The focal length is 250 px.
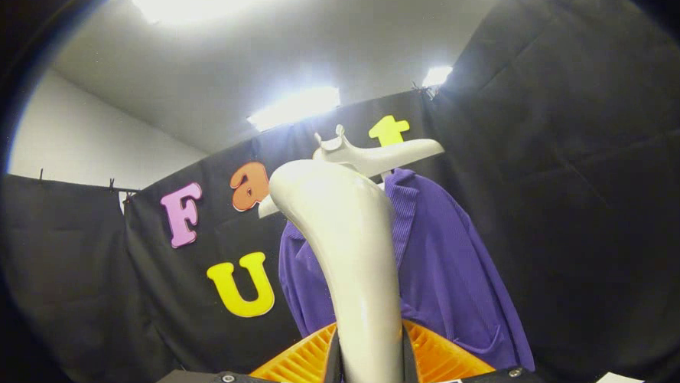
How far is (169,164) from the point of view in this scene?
6.931 ft

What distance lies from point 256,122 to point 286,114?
39.6 cm

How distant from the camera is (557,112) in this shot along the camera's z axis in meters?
0.460

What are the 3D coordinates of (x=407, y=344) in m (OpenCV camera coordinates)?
(0.031, 0.084, 0.096)

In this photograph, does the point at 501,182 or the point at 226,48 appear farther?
the point at 226,48

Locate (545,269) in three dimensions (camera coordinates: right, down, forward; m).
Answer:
(0.698, 0.290, 0.601)

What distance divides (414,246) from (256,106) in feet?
9.218

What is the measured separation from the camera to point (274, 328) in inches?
35.26

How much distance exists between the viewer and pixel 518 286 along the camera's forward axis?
75.1cm

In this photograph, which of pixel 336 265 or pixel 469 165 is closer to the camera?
pixel 336 265

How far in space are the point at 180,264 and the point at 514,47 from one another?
165.0 cm

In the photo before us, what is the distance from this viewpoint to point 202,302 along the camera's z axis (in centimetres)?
91.4

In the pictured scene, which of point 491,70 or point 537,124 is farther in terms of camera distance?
point 491,70

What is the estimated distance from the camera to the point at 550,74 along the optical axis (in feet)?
1.414

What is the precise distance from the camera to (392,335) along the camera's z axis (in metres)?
0.099

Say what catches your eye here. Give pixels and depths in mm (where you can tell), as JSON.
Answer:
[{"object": "cream-white garment steamer", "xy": [349, 250], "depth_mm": 117}, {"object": "purple ribbed garment", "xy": [453, 273], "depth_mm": 355}, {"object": "white hanger", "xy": [381, 152]}]

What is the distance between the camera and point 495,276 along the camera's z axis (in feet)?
1.124

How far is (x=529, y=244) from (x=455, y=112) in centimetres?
74.8
